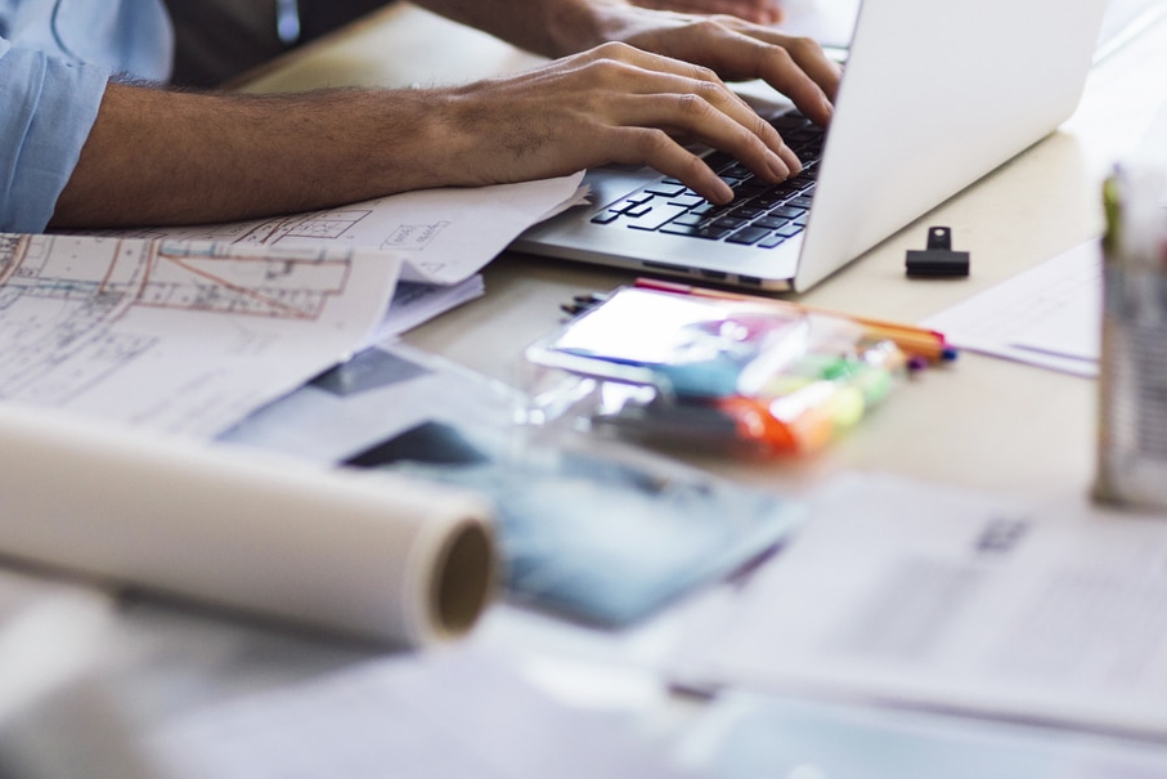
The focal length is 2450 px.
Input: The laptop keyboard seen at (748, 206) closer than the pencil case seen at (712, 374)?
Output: Nope.
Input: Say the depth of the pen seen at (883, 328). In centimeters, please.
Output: 110cm.
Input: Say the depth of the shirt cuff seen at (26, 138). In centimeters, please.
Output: 126cm.
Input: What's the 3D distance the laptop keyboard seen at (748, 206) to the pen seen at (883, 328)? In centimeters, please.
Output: 17cm.
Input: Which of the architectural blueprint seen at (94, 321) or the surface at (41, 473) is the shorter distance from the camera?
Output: The surface at (41, 473).
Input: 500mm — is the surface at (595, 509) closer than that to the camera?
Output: Nope.
